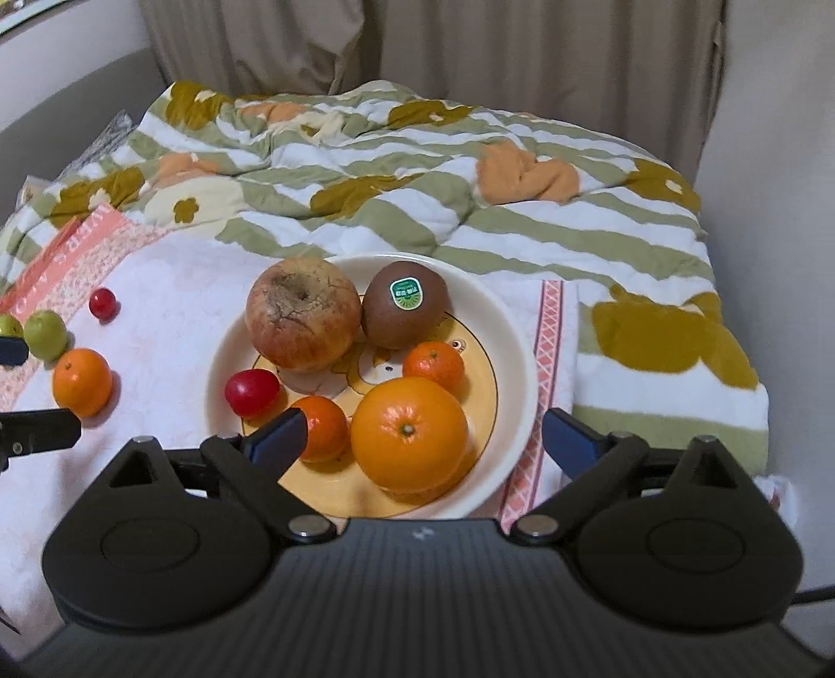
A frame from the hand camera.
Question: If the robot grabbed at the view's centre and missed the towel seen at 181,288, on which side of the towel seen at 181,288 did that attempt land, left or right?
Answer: Right

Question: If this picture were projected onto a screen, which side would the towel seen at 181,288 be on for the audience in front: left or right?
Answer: Left

